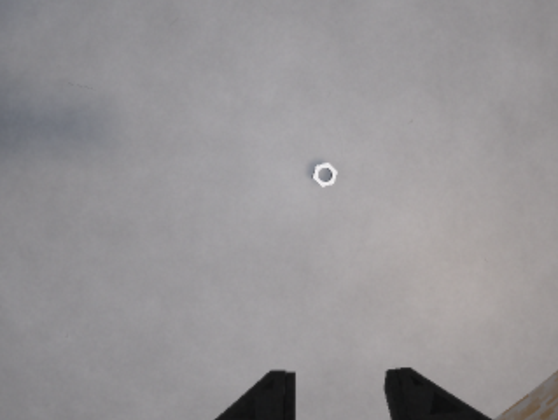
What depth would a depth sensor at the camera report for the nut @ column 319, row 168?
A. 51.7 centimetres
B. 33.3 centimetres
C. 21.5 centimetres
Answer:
B.
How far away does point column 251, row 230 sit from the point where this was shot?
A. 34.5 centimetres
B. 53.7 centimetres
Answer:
A.
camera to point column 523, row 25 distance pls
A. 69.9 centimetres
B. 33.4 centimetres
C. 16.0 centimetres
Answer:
B.
